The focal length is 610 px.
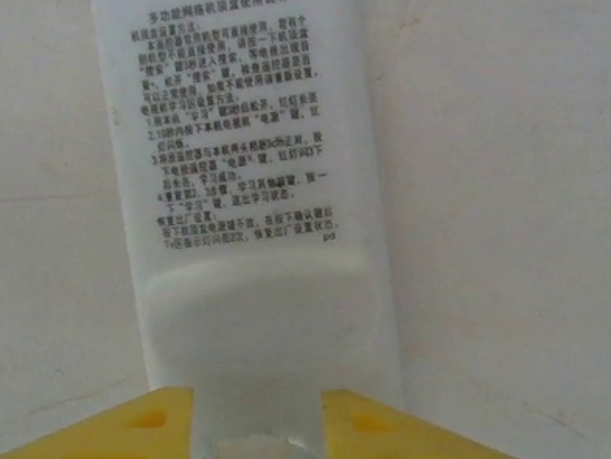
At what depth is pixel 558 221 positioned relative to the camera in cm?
12.5

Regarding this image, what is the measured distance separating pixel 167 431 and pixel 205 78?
59 mm

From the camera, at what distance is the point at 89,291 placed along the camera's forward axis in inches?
5.08

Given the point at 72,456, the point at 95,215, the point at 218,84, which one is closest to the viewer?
the point at 72,456

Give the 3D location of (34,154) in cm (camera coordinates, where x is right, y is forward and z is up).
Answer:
(-5.8, 12.6, 1.6)

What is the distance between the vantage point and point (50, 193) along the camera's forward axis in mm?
127

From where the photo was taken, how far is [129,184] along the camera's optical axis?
0.108 metres

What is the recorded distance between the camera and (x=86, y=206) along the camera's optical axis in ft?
0.416

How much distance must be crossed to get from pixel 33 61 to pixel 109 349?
0.064 metres

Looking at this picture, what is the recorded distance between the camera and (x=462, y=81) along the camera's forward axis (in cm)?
12.2

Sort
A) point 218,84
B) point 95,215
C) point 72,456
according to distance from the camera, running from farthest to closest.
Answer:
point 95,215 > point 218,84 > point 72,456

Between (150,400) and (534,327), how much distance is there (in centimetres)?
8.0

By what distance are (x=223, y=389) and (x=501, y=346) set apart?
5.7cm

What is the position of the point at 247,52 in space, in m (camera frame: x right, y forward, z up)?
(-0.010, 0.105, 0.031)

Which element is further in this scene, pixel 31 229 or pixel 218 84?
pixel 31 229

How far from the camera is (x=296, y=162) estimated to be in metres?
0.107

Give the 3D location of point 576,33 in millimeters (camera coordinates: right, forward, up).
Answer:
(52, 120, 38)

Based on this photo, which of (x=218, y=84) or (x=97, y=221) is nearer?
(x=218, y=84)

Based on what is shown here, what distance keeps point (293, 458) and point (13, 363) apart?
0.067 m

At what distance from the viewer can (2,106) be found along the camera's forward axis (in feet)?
0.408

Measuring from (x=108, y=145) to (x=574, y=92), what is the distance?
9.4 cm

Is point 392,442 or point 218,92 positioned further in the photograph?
point 218,92

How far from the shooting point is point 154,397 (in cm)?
8.6
